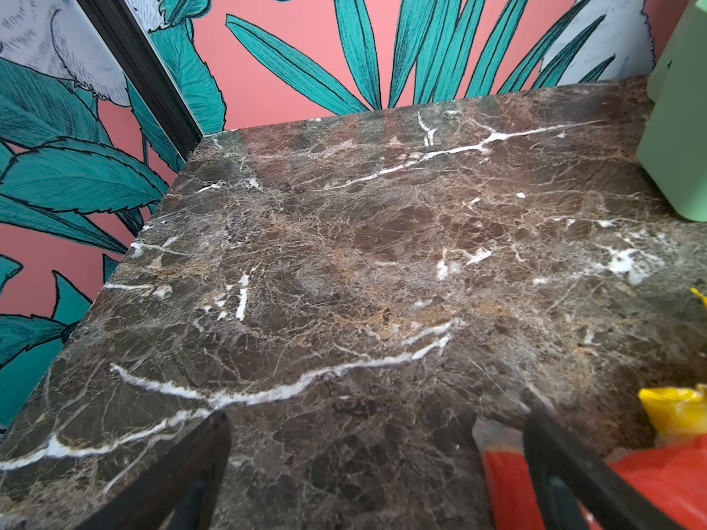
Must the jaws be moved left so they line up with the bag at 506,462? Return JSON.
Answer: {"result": false}
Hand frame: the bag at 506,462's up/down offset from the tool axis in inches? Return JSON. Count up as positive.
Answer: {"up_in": -1.7}
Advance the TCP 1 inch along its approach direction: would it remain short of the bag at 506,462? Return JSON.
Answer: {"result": false}
